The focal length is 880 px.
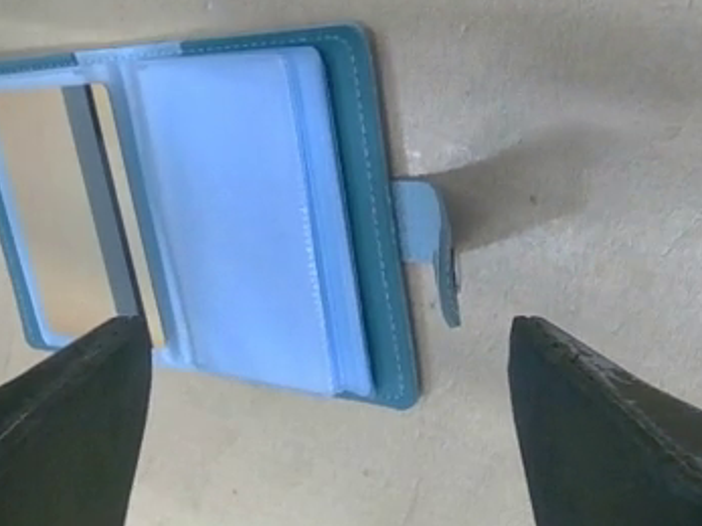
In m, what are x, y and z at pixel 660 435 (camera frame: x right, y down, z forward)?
(0.032, 0.018, 0.093)

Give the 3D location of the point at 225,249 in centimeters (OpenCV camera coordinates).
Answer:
(-3.6, -0.4, 24.9)

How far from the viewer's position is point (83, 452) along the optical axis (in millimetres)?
111

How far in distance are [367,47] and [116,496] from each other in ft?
0.401

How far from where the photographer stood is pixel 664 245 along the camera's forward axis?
0.638ft

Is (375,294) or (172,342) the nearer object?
(375,294)

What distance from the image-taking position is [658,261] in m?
0.197

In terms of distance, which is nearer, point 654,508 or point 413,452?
point 654,508

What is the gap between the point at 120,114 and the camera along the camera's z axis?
25.1 centimetres

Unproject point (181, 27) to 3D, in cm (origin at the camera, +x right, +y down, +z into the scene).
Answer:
(-4.7, -6.6, 24.0)

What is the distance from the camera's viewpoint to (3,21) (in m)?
0.274

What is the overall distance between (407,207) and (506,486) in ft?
0.266

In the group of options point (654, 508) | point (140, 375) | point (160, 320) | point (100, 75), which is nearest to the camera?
point (654, 508)

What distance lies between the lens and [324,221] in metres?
0.228

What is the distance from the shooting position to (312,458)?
0.275 metres

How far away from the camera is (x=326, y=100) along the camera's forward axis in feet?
0.703

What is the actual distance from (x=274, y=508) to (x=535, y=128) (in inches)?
6.25

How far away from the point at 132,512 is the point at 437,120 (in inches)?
8.06

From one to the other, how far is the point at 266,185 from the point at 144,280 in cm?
6.3

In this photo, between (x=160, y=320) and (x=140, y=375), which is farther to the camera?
(x=160, y=320)

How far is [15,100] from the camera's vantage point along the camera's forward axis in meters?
0.272

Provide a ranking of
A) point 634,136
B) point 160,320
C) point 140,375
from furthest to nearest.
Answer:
point 160,320
point 634,136
point 140,375

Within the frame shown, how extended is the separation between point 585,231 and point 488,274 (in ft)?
0.091
